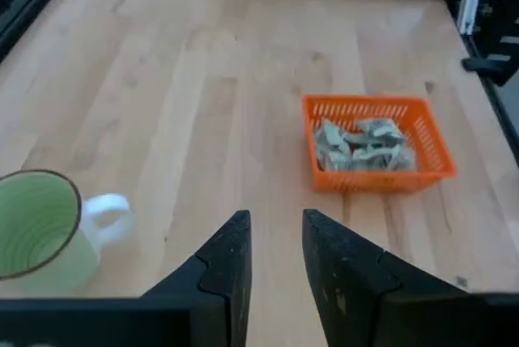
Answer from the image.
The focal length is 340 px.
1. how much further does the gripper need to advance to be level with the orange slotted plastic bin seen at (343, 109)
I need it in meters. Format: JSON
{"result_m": 0.319}
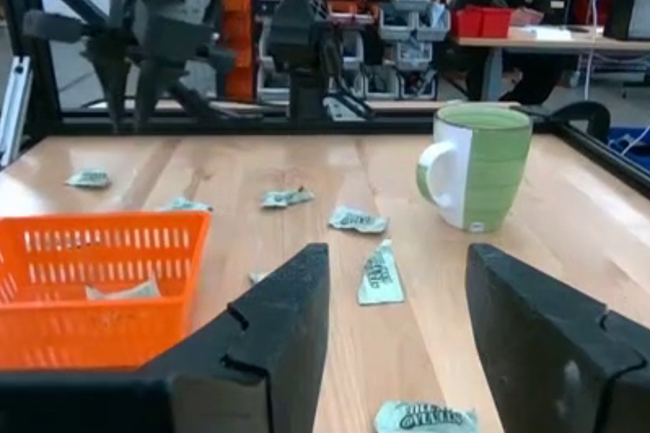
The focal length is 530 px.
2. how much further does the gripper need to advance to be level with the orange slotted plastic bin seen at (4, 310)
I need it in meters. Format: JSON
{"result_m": 0.140}
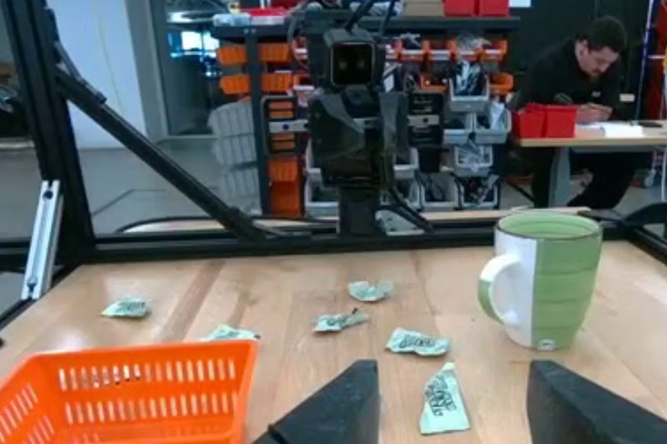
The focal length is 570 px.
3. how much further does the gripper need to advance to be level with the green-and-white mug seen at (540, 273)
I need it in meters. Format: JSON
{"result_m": 0.333}
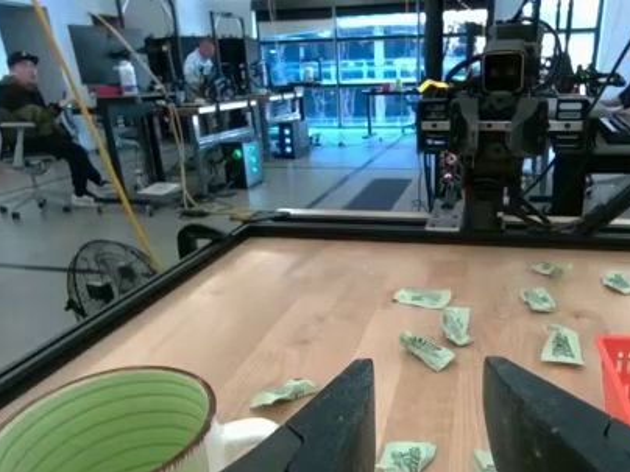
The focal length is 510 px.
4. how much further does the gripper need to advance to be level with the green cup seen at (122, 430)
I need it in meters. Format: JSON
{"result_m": 0.106}
